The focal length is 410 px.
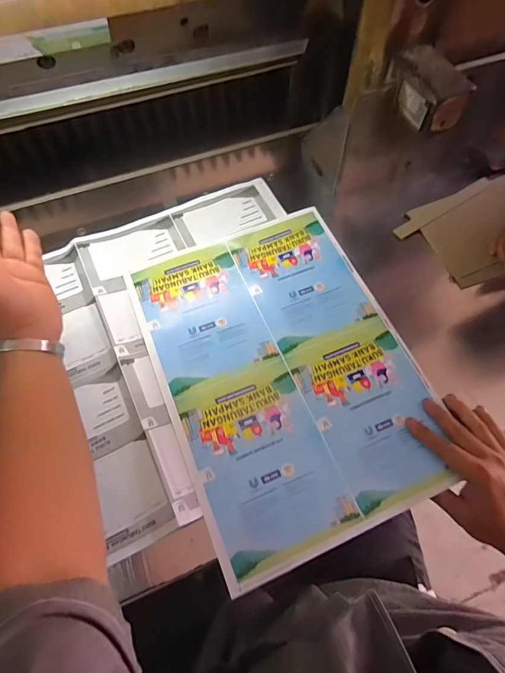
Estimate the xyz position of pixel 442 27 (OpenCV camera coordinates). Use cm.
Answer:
(25.0, -40.5, 52.6)

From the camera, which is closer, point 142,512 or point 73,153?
point 142,512

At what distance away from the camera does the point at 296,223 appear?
644 mm

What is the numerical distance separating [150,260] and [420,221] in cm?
42.3

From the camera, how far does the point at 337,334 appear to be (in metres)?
0.558

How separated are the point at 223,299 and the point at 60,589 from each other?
38.8 cm

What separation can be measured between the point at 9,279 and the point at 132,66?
34.6cm

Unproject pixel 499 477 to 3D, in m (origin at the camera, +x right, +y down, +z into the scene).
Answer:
(0.268, 0.153, 0.441)

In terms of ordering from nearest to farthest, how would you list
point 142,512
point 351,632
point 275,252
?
point 351,632, point 142,512, point 275,252

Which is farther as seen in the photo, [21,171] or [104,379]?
[21,171]

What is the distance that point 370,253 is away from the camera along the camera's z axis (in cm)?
74.1

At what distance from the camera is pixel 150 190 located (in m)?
0.703

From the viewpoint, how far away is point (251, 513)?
457 mm

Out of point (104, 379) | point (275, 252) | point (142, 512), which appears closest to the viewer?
point (142, 512)

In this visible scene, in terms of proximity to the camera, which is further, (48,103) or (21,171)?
(21,171)

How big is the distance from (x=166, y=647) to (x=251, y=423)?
0.327 meters

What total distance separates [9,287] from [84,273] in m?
0.207

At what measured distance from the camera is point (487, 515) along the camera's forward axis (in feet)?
1.460

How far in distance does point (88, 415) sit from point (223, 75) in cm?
56.2

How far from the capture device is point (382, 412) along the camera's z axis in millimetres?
510

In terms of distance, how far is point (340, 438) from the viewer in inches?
19.49

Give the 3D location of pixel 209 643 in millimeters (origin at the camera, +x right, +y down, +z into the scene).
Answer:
(-49, 350, 471)

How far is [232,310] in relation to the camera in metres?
0.577
